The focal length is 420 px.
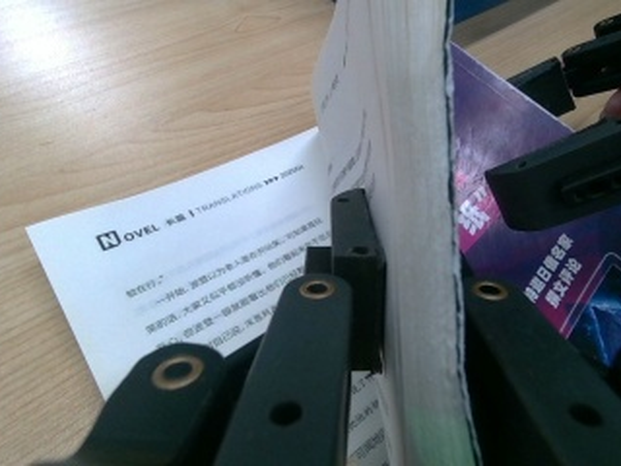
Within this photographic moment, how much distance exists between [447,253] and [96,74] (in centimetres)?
21.0

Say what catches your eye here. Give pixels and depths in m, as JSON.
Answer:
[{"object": "white printed page", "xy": [202, 241], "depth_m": 0.156}]

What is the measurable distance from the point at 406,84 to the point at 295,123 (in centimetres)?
14.1

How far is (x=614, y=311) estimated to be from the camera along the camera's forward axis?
0.126m

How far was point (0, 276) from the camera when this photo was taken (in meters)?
0.144

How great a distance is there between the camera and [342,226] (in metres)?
0.093

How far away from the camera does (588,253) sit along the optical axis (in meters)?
0.136

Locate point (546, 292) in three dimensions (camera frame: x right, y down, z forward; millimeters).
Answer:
(82, 21, 139)

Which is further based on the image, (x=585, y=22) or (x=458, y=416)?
(x=585, y=22)

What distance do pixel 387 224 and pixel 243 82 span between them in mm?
164

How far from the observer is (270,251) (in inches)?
6.06

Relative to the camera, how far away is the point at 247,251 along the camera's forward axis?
15.4 centimetres

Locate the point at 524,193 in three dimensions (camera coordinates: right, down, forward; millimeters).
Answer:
(64, -12, 120)

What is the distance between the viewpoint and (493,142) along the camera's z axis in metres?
0.157

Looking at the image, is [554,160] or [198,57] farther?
[198,57]

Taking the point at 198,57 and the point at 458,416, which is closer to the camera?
the point at 458,416

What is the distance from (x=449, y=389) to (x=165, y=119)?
0.174 metres

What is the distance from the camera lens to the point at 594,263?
5.30 inches
